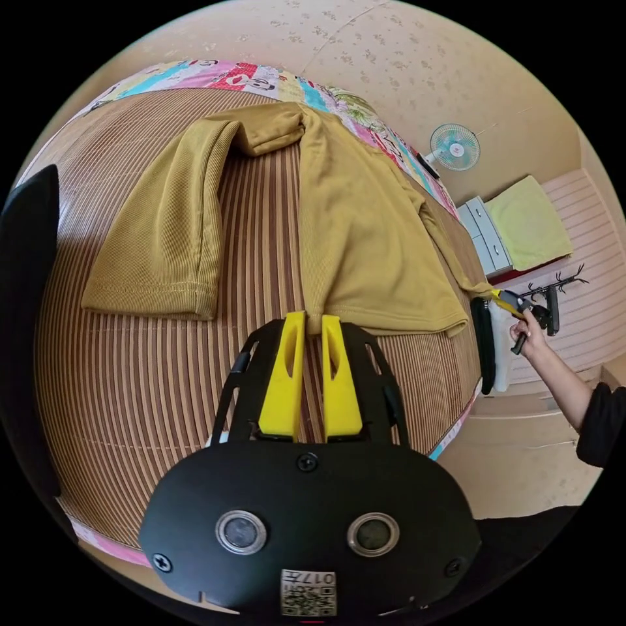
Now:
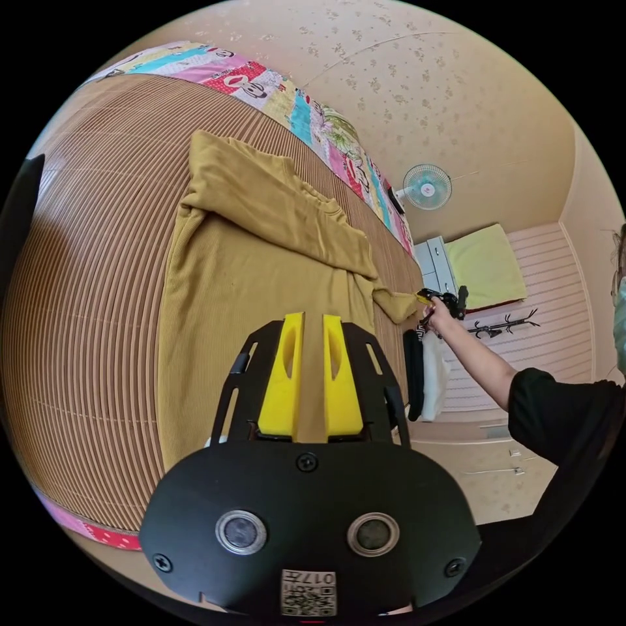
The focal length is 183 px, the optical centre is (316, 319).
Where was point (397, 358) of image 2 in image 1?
[467, 328]
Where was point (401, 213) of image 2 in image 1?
[436, 178]
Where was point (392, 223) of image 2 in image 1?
[432, 189]
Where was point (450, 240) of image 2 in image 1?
[489, 199]
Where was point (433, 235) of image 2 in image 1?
[471, 196]
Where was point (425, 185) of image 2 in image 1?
[453, 145]
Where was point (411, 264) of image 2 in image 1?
[460, 229]
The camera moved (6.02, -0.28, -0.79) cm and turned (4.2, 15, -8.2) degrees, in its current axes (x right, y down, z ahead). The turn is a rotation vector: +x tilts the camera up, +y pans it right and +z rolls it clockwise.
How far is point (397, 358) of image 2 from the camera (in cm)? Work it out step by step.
Same point in image 1: (467, 328)
Lens distortion: too large to triangulate
Depth by eye ≈ 53.7 cm
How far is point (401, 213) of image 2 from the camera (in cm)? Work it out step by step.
Same point in image 1: (436, 178)
Lens distortion: too large to triangulate
Depth by eye ≈ 108.9 cm
